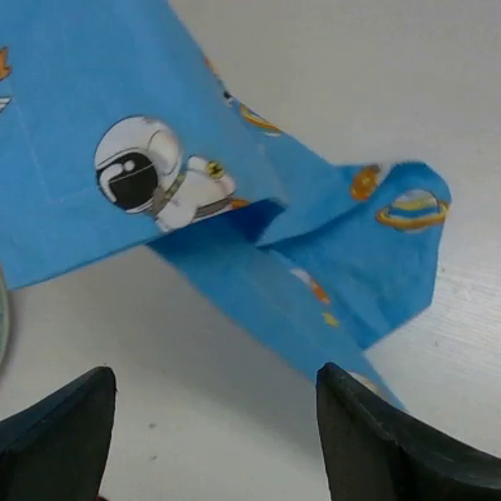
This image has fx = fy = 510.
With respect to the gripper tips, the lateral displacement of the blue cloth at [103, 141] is 5.1 cm left.
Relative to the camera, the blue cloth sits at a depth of 22.3 cm.
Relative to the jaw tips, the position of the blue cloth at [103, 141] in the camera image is higher.
